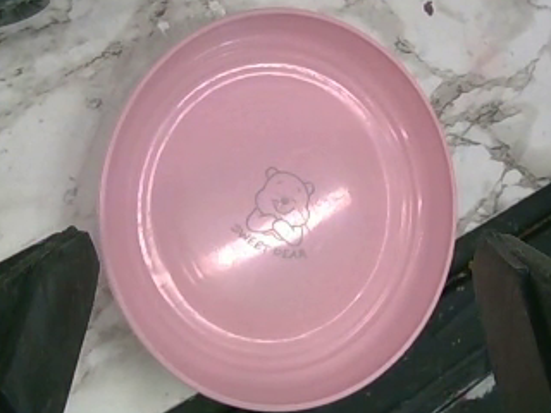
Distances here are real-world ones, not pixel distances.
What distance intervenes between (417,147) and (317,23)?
0.306 ft

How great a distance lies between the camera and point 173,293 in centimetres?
32.8

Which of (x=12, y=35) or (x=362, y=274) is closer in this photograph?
(x=12, y=35)

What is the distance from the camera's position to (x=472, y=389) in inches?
16.52

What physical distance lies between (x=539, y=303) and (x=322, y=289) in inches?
10.02

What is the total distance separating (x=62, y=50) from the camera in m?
0.315

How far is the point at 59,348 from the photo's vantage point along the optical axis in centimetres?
13.6

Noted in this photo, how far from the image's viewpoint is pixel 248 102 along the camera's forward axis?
34.8 centimetres

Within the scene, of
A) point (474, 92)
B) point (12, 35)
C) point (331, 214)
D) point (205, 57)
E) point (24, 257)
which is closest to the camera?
point (24, 257)

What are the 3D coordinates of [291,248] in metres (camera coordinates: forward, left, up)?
(0.359, -0.009, -0.022)

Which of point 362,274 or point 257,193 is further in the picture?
point 362,274

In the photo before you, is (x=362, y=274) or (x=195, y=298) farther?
(x=362, y=274)

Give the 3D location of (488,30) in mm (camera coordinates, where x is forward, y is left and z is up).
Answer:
(431, -140, 116)

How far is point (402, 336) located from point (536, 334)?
25.6 cm

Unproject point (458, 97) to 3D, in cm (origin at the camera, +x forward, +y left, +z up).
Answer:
(41.9, -11.6, 6.9)

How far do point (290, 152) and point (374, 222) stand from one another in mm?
65

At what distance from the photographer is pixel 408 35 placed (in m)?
0.403

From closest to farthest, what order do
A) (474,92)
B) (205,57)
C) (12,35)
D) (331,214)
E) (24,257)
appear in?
(24,257)
(12,35)
(205,57)
(331,214)
(474,92)

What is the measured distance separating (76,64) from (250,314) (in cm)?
14.8

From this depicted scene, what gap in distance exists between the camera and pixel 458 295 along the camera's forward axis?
42.0 cm

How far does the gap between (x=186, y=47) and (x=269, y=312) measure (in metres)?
0.139

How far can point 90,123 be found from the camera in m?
0.320

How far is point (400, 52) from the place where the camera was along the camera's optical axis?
0.399m
